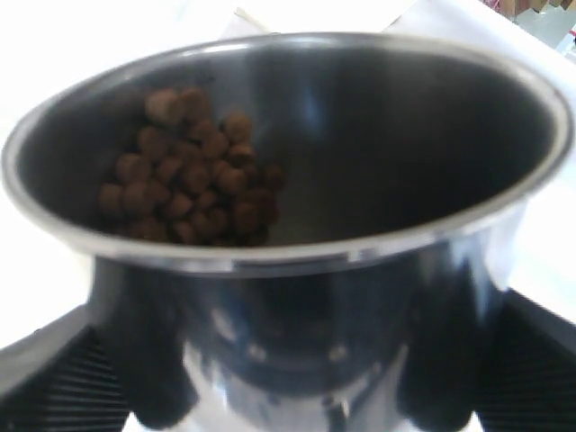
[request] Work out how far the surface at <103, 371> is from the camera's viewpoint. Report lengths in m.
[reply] 0.083 m
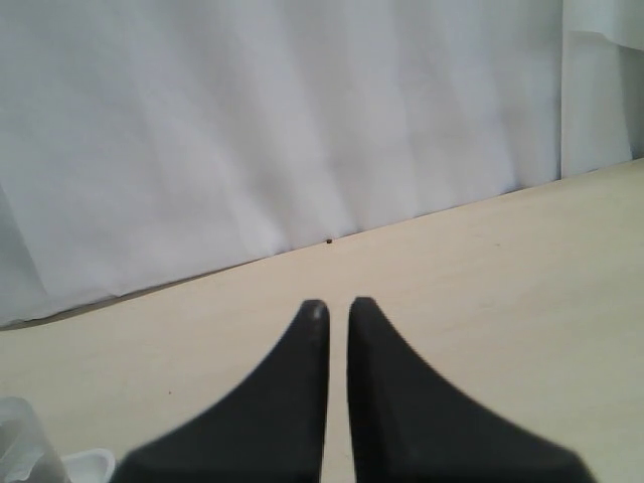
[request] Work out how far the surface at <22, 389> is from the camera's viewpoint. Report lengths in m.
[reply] 0.581 m
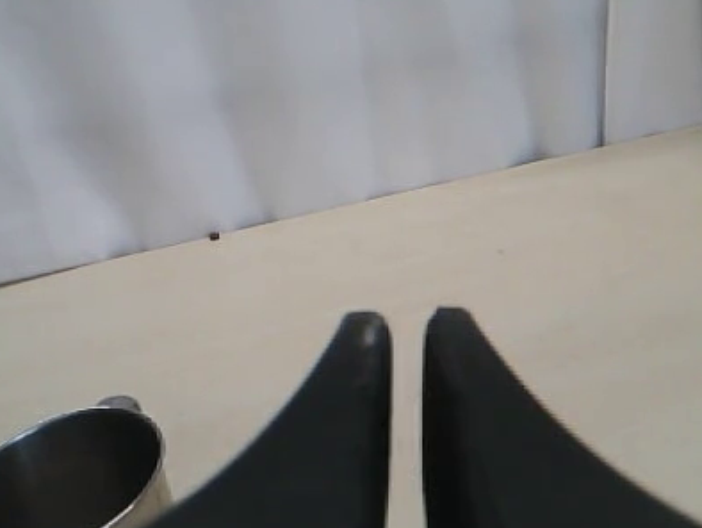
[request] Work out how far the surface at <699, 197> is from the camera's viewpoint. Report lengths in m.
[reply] 0.664 m
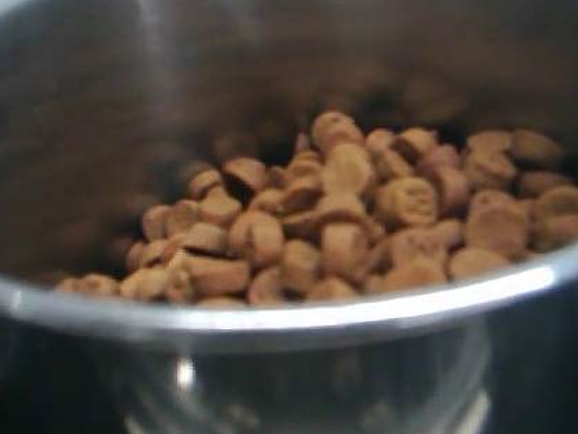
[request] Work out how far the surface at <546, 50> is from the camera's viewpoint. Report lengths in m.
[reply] 0.120 m
